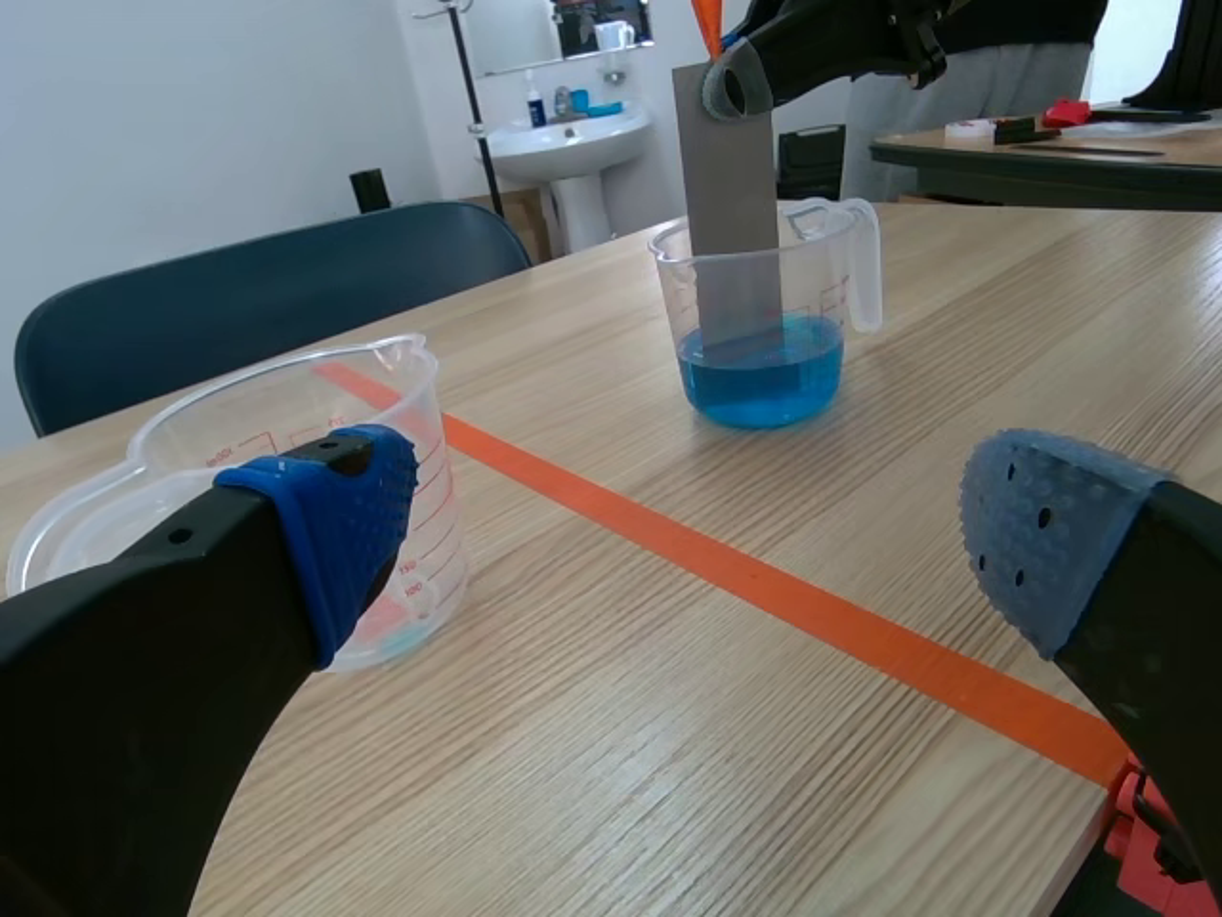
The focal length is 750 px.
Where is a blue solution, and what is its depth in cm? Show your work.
Location: (774, 381)
Opposite edges: (684, 385), (841, 363)
Span in the image = √((841 - 684)² + (385 - 363)²) = 159 px
Real span ≈ 7.3 cm
Depth = focal length · real span / span in the image = 750 · 7.3 / 159 = 34.4 cm
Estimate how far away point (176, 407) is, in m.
0.245
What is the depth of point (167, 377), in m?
0.609
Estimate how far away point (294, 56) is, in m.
1.957
